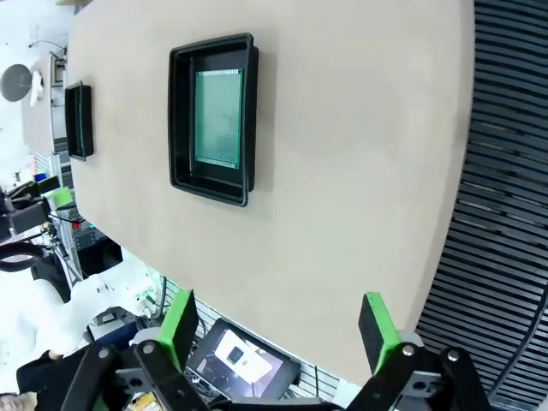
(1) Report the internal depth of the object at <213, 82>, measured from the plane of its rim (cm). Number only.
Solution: 3
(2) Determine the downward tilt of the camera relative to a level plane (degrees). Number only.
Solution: 50
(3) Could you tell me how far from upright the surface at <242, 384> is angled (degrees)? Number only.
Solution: 33
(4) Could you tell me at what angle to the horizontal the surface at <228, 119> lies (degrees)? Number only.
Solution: 0
